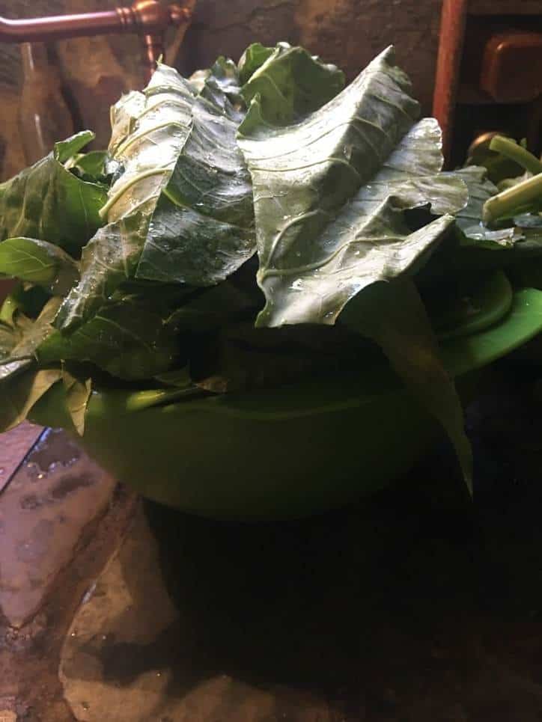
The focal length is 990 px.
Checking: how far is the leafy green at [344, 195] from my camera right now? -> Approx. 0.675 metres.
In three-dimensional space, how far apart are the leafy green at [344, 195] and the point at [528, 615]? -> Approx. 0.337 metres.
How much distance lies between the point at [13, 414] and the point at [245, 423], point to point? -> Approx. 0.177 metres.
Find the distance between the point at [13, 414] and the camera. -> Approx. 0.729 metres.
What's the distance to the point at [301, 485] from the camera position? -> Approx. 0.742 metres.
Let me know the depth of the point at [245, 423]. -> Approx. 0.684 metres.
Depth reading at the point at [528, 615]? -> Approx. 0.735 metres.
